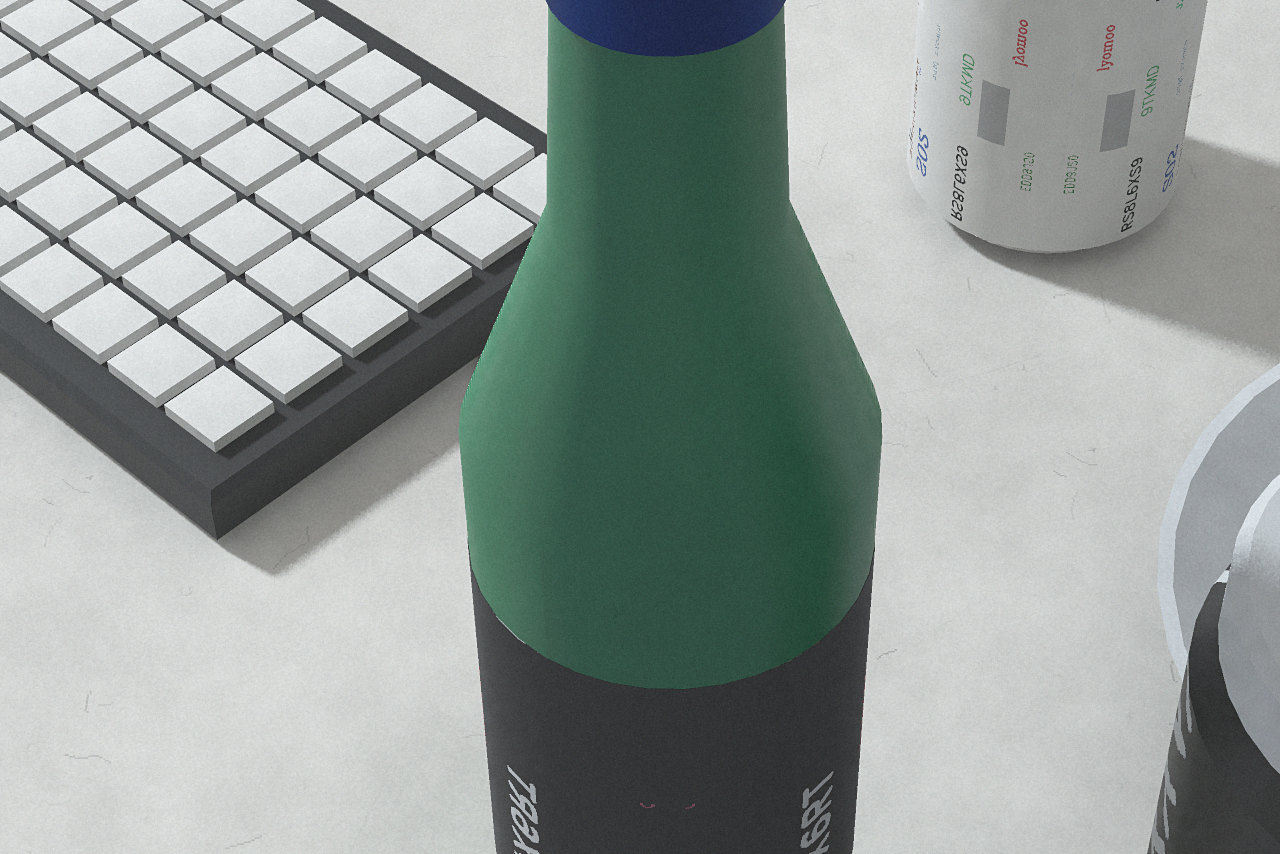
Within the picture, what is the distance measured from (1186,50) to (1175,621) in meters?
0.141

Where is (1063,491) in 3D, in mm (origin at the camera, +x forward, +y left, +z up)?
(553, -88, -13)

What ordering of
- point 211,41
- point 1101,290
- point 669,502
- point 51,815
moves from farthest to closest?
point 211,41 > point 1101,290 > point 51,815 > point 669,502

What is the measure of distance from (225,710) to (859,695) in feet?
0.525

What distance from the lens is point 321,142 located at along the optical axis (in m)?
0.612

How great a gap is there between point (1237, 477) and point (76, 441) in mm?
243

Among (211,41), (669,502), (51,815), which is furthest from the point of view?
(211,41)

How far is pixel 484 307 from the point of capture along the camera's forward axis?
576mm

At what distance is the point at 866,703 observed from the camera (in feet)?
1.689

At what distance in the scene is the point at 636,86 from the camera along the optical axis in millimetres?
315

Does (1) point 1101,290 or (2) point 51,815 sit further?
(1) point 1101,290

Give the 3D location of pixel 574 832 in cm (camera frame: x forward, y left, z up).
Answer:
(40.2, 1.0, -6.1)

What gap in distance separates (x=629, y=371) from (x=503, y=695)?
0.072 meters

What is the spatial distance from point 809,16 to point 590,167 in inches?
13.88

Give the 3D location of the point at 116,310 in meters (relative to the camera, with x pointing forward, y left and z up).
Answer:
(0.572, 0.113, 0.025)

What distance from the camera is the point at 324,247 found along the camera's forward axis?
1.931 ft

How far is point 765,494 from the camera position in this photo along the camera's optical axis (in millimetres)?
352

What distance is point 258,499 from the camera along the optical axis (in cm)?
54.8

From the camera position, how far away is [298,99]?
0.622 meters

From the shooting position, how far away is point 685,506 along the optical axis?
350 millimetres

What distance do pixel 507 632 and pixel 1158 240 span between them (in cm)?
27.6

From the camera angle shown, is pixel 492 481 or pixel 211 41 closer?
pixel 492 481

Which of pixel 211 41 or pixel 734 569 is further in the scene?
pixel 211 41
